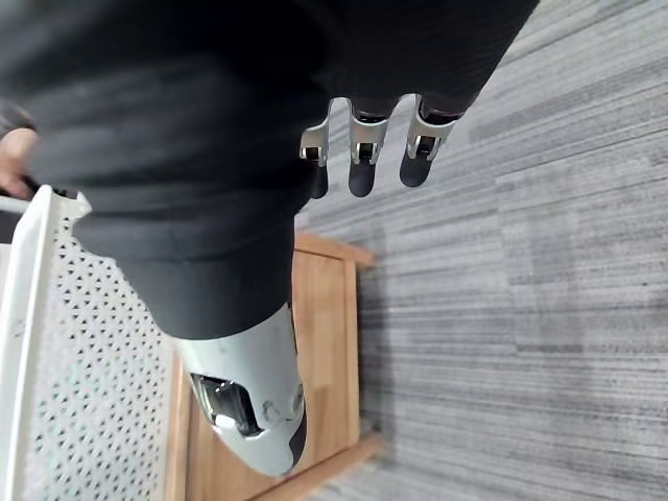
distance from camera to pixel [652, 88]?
Around 16.2 inches.

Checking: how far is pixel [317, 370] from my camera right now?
Maybe 21.0 inches.

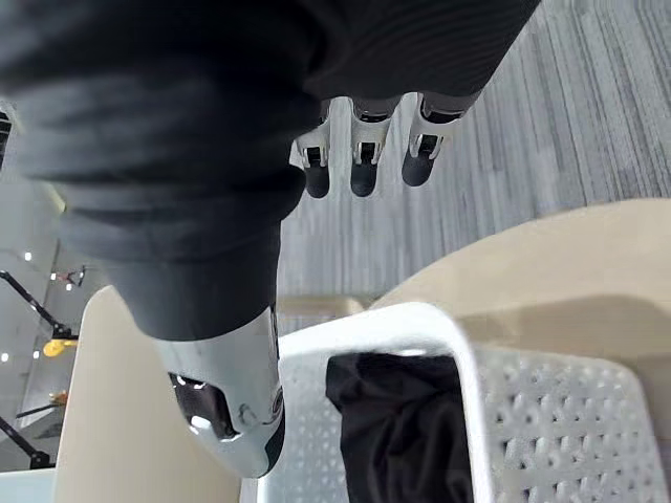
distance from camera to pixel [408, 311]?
Around 6.4 inches.

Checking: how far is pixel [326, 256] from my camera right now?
Maybe 54.3 inches.

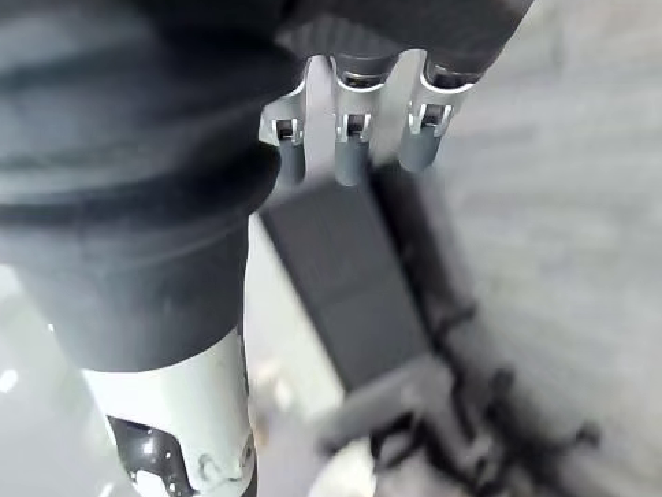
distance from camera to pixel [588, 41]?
Around 29.8 inches.

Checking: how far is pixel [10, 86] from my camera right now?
Maybe 1.6 inches.

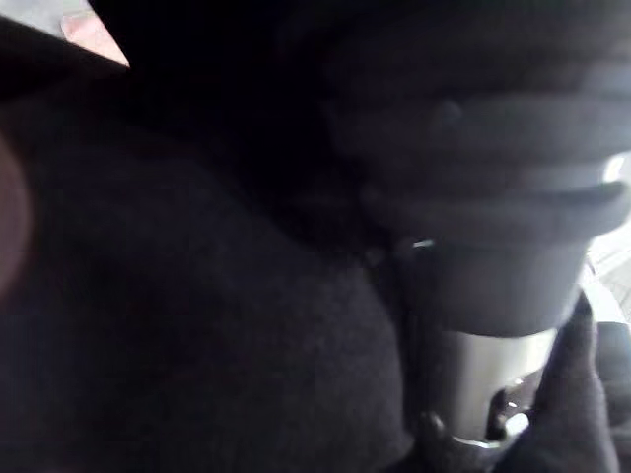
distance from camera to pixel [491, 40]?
Around 2.0 inches.

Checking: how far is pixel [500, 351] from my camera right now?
Maybe 2.9 inches.

